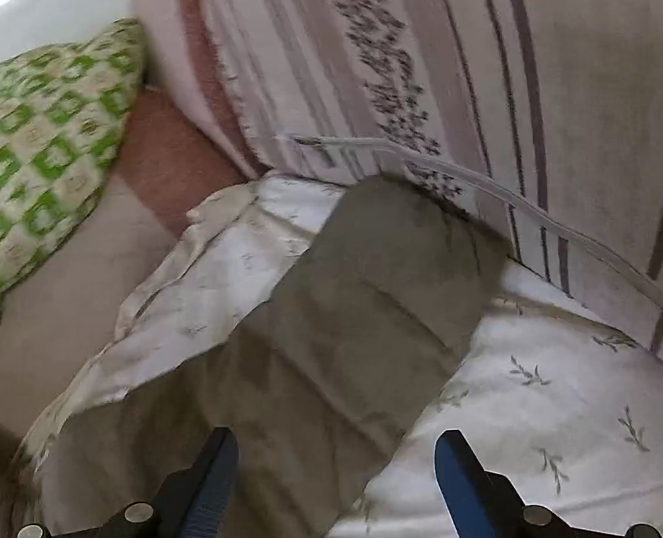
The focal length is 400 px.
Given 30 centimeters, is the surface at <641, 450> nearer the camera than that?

Yes

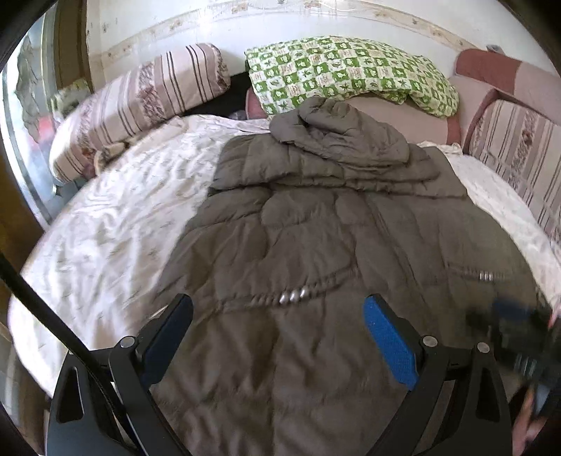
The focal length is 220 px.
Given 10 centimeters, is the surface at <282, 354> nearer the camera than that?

No

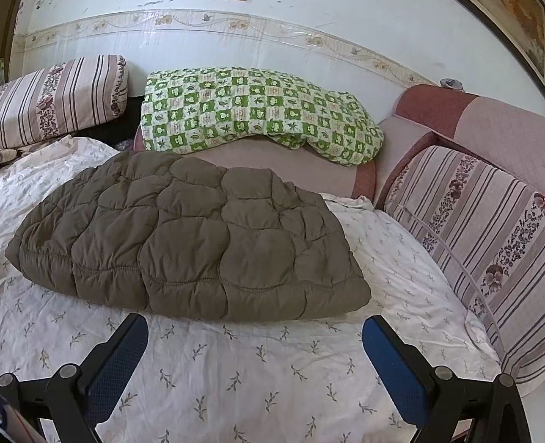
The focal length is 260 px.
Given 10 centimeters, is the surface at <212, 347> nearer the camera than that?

No

